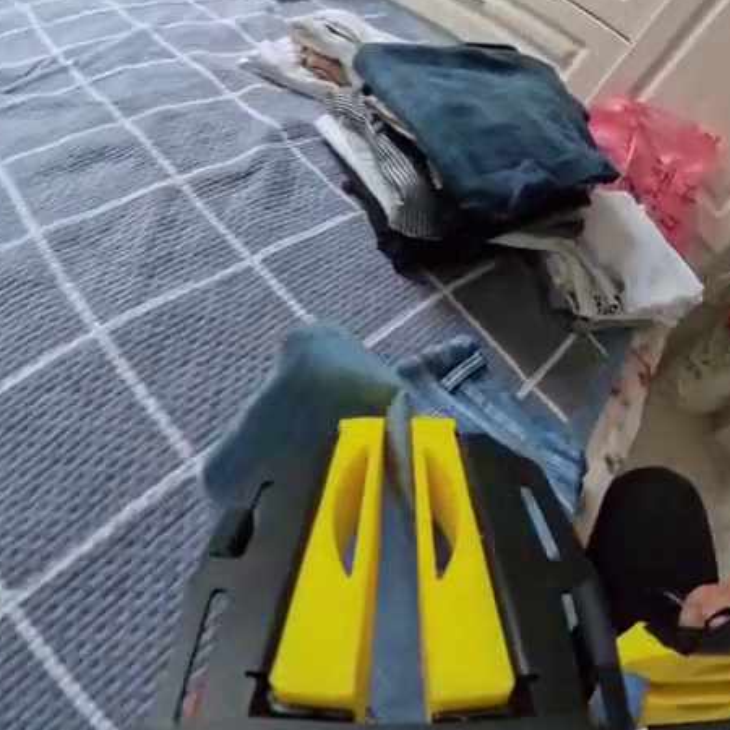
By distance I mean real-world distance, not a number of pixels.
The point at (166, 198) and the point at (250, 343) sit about 218 mm from each other.
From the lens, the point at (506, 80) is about 562 mm away.
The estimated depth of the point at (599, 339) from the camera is 636 mm.
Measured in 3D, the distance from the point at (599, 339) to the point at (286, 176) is 504 mm.
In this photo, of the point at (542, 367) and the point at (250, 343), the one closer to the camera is the point at (250, 343).
